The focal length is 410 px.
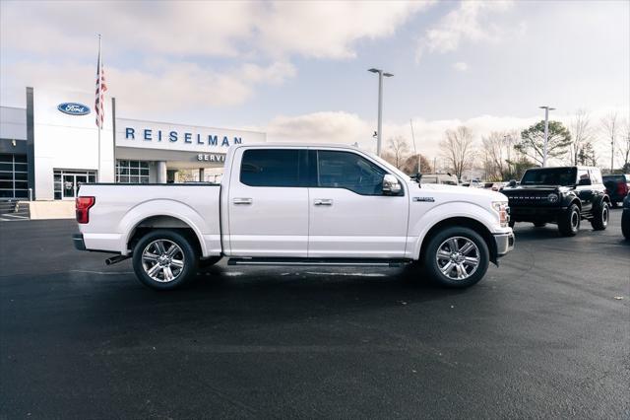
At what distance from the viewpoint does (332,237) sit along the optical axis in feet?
18.7

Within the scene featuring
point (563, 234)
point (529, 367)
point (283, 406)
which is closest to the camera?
point (283, 406)

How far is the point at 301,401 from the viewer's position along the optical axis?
9.51 feet

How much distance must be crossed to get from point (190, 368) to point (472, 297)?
12.3ft

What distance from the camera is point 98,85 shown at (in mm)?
22734

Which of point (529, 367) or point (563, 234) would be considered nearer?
point (529, 367)

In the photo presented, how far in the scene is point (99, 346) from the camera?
3869 millimetres

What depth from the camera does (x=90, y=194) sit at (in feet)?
18.8

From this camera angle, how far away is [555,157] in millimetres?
59031

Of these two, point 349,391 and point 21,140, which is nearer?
point 349,391

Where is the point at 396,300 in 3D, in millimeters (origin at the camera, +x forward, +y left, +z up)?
(5379, -1062, -1178)

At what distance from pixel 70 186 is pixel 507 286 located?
35772mm

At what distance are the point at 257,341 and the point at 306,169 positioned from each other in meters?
2.65

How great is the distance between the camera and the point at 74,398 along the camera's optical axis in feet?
9.66

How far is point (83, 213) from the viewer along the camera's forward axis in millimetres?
5742

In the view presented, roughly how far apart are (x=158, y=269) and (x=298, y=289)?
6.58 ft

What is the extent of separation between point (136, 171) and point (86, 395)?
4119cm

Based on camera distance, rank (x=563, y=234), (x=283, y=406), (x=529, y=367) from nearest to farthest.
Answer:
(x=283, y=406), (x=529, y=367), (x=563, y=234)

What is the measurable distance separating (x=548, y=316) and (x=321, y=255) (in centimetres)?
285

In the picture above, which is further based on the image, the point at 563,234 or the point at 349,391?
the point at 563,234

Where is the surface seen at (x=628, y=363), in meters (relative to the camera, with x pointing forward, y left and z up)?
(3.52, -2.69, -1.31)

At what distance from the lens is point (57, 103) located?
32188 mm

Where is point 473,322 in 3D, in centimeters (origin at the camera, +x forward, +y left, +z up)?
(451, -174, -124)
